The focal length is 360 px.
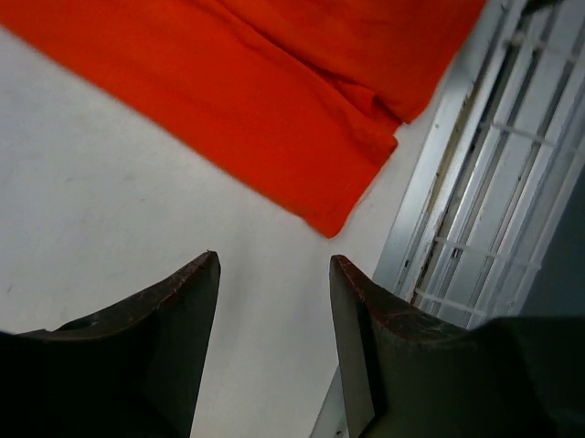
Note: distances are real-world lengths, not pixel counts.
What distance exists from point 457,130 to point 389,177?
7.8 centimetres

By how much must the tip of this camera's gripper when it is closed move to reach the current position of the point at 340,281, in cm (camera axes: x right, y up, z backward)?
(2.3, -0.2, 3.4)

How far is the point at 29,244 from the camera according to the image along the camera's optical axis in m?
0.265

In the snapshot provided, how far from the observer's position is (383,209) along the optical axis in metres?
0.285

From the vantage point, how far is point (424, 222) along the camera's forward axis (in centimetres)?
30.1

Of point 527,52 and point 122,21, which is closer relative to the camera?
point 122,21

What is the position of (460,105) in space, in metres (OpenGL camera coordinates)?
(0.144, 0.097, -0.293)

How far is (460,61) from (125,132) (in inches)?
10.28

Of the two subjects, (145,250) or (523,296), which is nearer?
(145,250)

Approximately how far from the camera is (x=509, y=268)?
30.3 cm

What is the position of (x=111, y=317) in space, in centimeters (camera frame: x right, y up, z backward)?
(-4.1, -2.2, -8.3)

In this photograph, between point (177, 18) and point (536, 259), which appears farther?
point (536, 259)

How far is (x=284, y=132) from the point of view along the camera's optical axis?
0.265m

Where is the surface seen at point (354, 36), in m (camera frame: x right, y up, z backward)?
(0.050, 0.135, -0.258)

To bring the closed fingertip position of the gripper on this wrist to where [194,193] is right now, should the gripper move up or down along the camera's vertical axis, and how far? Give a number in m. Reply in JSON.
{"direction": "up", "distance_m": 0.038}

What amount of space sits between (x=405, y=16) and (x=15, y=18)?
27.1cm

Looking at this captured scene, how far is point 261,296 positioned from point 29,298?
6.98 inches

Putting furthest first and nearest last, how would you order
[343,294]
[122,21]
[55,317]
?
[55,317]
[122,21]
[343,294]

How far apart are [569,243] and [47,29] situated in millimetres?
438

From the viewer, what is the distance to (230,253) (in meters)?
0.280

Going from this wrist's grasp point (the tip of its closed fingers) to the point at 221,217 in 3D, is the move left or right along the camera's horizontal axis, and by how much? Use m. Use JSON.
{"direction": "left", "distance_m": 0.044}

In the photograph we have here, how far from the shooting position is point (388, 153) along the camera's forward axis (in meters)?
0.270

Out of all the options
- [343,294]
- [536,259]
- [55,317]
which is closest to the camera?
[343,294]

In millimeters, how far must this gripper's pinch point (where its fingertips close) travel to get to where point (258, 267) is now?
136

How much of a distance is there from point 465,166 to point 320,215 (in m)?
0.133

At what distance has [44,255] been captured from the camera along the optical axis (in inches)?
10.53

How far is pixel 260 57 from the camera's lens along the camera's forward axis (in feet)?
0.835
